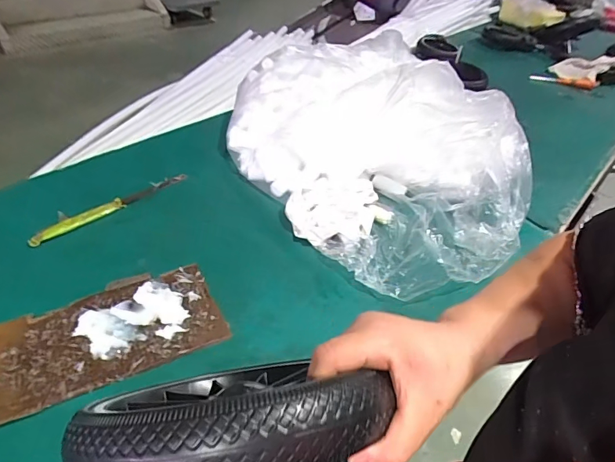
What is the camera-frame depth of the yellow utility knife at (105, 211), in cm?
77.2
